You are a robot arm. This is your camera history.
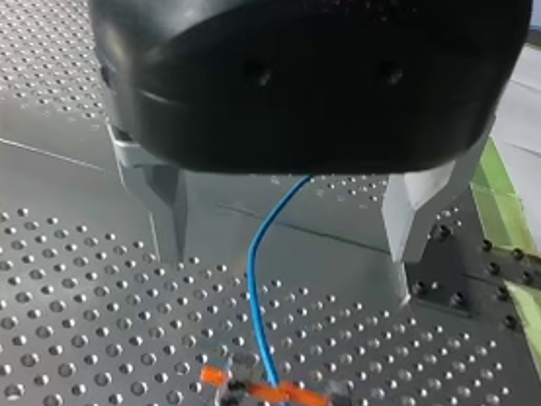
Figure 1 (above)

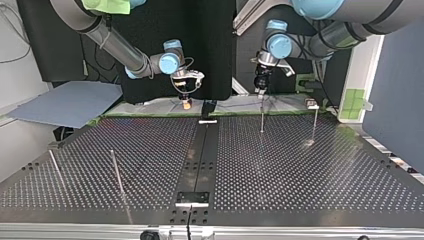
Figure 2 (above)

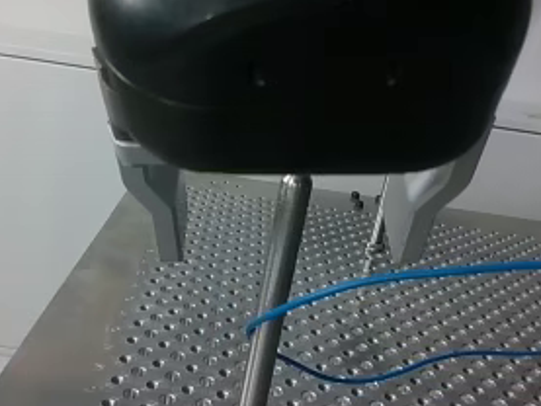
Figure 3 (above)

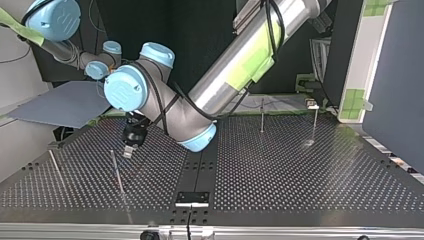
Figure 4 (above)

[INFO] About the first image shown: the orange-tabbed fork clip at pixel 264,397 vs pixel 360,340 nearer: The orange-tabbed fork clip at pixel 264,397
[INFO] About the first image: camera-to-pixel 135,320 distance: 35 cm
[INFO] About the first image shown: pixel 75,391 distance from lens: 31 cm
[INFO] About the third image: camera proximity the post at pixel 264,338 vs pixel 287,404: The post at pixel 264,338
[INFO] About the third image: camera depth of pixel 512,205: 121 cm
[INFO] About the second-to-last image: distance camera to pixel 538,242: 66 cm
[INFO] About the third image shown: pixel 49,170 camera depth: 119 cm
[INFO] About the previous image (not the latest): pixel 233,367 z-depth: 36 cm
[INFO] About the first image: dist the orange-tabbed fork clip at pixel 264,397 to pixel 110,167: 35 cm
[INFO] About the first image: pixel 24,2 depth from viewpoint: 64 cm
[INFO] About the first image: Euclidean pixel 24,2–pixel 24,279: 41 cm
